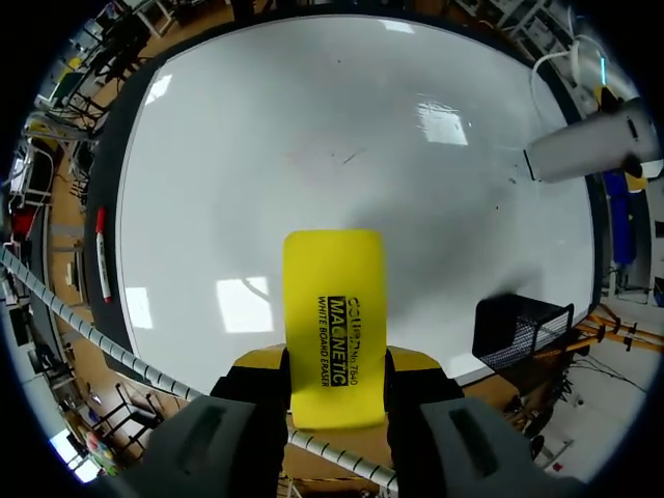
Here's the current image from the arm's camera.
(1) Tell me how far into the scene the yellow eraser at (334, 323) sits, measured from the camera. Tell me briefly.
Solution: Estimated at 9.1 centimetres.
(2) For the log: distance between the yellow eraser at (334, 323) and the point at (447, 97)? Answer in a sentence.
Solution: It comes to 30.0 centimetres.
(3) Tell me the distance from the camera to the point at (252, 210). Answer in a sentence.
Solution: The camera is 20.3 centimetres from the point at (252, 210).
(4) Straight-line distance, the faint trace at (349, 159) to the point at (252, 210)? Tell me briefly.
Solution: About 10.9 centimetres apart.
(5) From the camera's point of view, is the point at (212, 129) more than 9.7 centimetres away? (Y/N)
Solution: Y.
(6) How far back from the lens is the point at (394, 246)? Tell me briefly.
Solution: Roughly 20.6 centimetres from the viewpoint.
